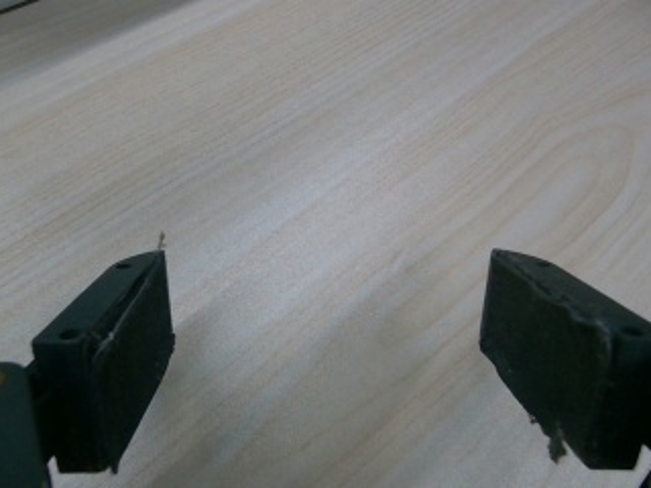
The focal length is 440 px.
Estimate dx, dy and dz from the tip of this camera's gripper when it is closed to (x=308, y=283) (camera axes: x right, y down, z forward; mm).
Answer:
(-6, 4, 10)

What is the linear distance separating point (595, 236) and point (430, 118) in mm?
65

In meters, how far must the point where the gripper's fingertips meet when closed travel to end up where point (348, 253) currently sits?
0.018

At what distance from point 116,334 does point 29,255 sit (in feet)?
0.225

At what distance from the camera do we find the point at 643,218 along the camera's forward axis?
0.501 feet

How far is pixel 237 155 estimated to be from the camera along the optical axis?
0.139m

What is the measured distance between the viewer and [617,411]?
2.58 inches

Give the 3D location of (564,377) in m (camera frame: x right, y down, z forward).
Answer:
(0.038, 0.021, 0.073)

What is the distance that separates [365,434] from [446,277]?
50 millimetres

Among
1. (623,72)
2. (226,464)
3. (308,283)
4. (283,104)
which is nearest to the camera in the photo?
(226,464)

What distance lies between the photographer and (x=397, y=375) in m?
0.117

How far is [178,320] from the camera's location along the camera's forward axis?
0.114 meters

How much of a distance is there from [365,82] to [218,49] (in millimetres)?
54

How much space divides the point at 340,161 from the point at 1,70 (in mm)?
118

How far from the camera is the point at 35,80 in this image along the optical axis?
140mm

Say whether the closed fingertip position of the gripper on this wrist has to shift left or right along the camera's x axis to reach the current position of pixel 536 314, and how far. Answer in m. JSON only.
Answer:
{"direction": "right", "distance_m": 0.035}

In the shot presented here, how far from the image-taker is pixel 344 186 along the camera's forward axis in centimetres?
14.0

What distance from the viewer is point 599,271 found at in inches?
5.56

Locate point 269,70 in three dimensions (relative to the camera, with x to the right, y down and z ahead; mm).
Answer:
(-20, -62, 156)

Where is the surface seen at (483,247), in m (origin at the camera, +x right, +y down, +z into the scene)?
(0.048, 0.001, 0.138)

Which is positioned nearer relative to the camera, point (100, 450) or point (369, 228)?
point (100, 450)

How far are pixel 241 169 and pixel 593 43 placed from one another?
15.7cm

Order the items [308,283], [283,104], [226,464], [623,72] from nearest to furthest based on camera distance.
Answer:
[226,464]
[308,283]
[283,104]
[623,72]

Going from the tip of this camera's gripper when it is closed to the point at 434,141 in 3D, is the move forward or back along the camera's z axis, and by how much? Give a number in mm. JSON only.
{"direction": "forward", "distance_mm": 40}

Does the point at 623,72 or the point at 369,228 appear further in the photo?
the point at 623,72

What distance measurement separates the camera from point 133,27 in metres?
0.156
